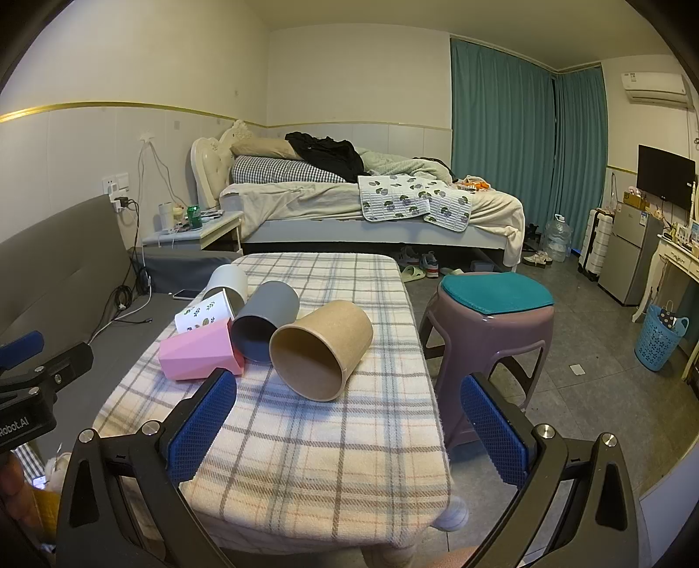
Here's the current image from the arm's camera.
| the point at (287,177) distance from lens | 1554 mm. |
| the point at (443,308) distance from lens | 569 mm. |
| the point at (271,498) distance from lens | 162 mm. |
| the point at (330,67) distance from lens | 2155 mm. |
